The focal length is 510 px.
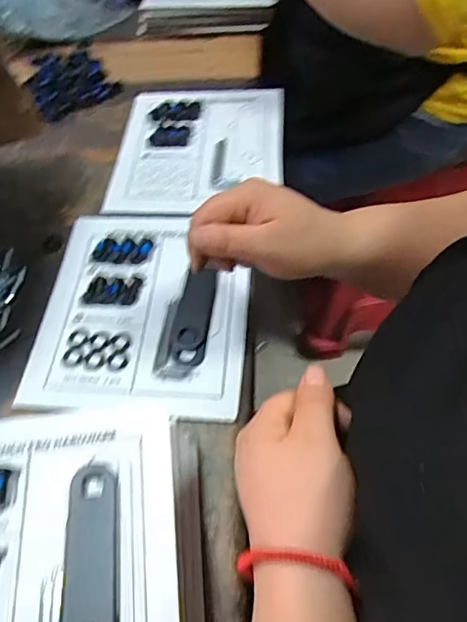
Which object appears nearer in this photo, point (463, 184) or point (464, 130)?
point (464, 130)

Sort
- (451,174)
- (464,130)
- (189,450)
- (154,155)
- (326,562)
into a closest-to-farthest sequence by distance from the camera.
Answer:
(326,562) < (189,450) < (154,155) < (464,130) < (451,174)

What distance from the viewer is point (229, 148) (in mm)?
606

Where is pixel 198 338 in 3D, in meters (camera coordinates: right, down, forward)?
(-0.032, 0.025, 0.450)

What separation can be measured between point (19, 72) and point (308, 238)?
58.4 cm

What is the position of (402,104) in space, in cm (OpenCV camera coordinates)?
(23.6, -29.0, 73.4)

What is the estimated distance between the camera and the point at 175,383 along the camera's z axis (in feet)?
1.40

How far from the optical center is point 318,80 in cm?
73.8

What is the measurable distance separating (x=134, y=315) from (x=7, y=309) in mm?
128

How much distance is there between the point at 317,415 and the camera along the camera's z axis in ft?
0.91

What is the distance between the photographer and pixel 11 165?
591 mm

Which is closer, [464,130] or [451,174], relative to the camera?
[464,130]

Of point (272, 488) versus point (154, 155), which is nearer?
point (272, 488)

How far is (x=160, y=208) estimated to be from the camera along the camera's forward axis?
0.55 meters

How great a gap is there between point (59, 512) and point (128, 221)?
1.042 feet

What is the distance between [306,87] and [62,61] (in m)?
0.36

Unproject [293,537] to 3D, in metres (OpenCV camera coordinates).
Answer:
(0.027, 0.103, 0.233)

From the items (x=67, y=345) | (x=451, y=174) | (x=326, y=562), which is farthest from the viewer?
(x=451, y=174)

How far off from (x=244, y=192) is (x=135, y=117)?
0.36m

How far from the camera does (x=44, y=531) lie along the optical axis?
1.013 ft

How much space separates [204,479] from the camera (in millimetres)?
379

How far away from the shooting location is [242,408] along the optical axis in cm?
41.5

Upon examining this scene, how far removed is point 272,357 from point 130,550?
38.78 inches
